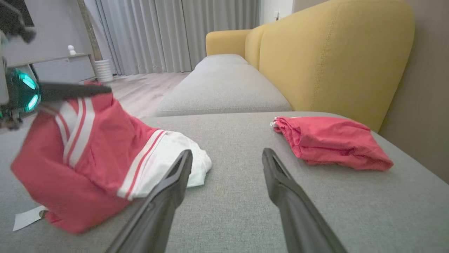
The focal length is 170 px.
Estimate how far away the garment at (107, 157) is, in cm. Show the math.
True size: about 14.4 cm
Edges: (84, 98), (126, 204)
Size in the image = sqrt((126 - 84)^2 + (204 - 98)^2) = 114 px
Depth = focal length * true size / size in the image = 170 * 14.4 / 114 = 21.5 cm
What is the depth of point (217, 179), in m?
0.253
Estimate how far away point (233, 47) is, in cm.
256.3
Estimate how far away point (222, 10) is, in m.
3.071
